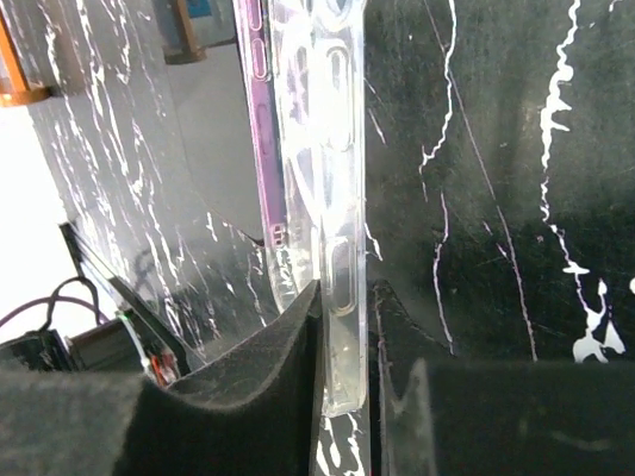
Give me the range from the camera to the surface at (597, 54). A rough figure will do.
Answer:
Approximately 8 centimeters
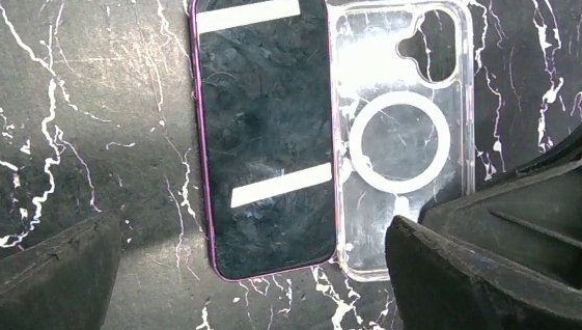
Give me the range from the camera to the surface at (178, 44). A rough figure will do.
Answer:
Approximately 21 centimeters
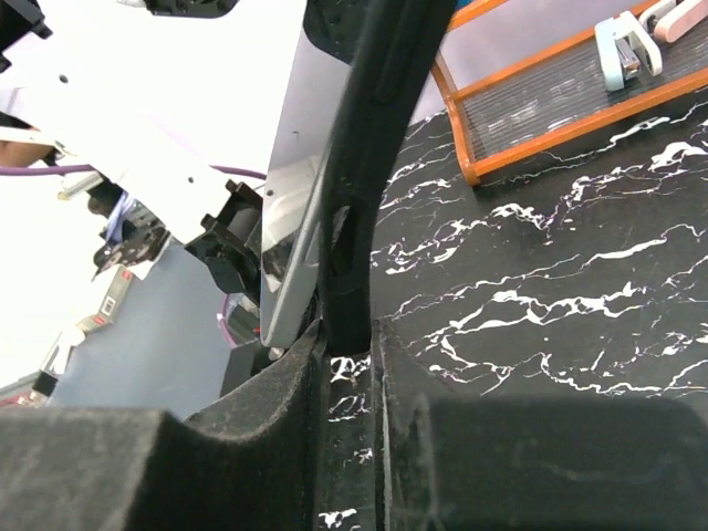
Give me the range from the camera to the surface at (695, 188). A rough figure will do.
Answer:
Approximately 37 centimeters
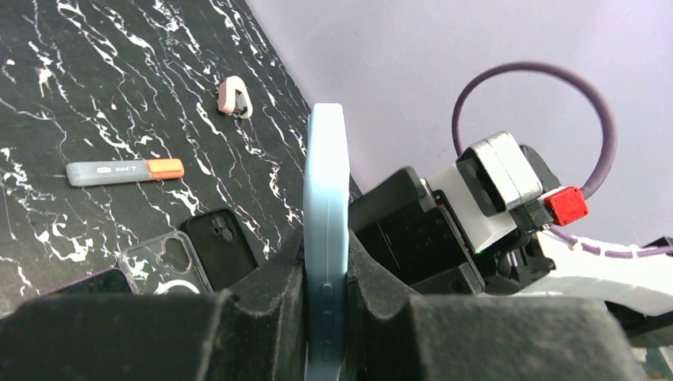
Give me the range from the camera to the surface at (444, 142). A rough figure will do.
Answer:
Approximately 69 centimeters
